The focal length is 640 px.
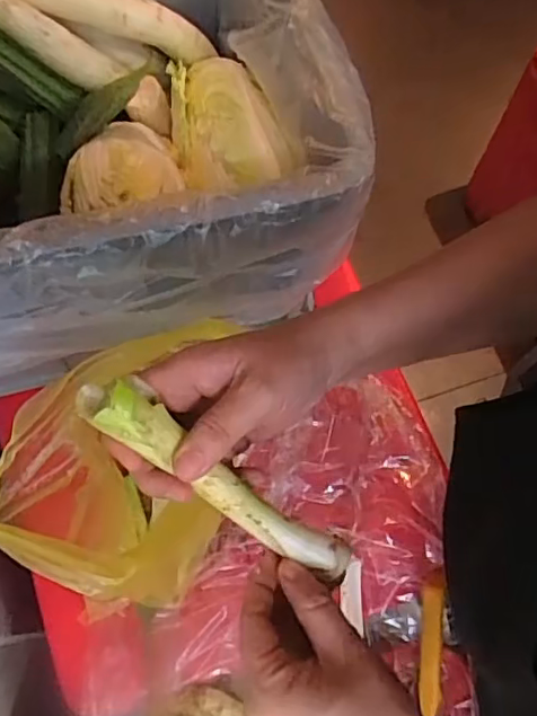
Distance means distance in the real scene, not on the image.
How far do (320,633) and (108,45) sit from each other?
632mm

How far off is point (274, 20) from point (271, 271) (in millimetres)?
244

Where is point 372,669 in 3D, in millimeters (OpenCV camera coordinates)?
(49, 149, 302)

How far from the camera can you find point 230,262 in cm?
53.5

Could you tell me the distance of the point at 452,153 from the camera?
1.974 metres

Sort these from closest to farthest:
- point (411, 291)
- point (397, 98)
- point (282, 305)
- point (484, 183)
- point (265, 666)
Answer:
point (265, 666) → point (411, 291) → point (282, 305) → point (484, 183) → point (397, 98)

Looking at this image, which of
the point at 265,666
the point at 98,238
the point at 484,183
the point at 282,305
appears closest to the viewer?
the point at 265,666

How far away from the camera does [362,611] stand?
0.693 metres

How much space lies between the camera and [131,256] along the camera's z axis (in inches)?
19.71

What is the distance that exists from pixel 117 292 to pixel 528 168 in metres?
1.028

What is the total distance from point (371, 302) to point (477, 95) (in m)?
1.783

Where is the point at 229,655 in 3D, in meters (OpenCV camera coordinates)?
(-0.041, 0.308, 0.654)

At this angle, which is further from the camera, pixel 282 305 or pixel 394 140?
pixel 394 140

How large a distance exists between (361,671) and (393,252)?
195.0 cm

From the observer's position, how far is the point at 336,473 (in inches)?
28.30

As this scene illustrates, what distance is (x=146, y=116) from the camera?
68.1 cm

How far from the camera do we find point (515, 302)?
1.269ft

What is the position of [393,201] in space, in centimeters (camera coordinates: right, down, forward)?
(39.0, -49.1, 202.8)

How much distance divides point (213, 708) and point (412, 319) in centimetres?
48.8

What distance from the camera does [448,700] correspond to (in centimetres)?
67.7

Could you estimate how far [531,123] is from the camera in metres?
1.227

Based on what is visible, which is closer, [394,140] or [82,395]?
[82,395]
